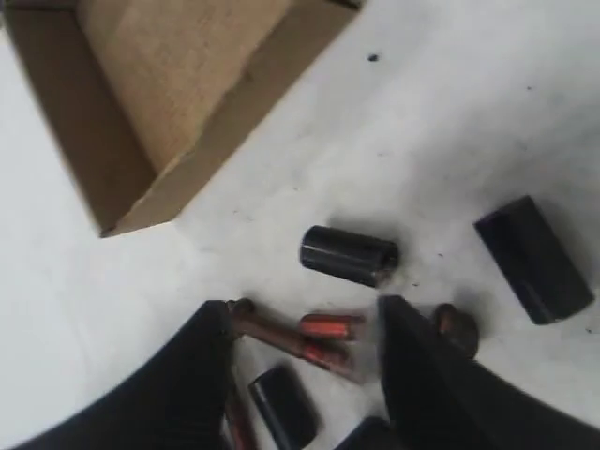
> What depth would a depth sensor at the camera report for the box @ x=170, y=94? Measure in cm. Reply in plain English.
From the lens, the box @ x=170, y=94 is about 23.4 cm away.
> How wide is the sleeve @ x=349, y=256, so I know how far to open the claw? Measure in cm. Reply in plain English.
From the image, the width of the sleeve @ x=349, y=256 is estimated at 1.7 cm.
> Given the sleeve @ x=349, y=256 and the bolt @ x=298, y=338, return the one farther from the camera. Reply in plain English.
Of the sleeve @ x=349, y=256 and the bolt @ x=298, y=338, the one farther from the camera is the bolt.
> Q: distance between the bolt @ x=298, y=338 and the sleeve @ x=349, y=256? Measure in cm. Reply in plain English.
Straight-line distance, the bolt @ x=298, y=338 to the sleeve @ x=349, y=256: 5.5 cm.
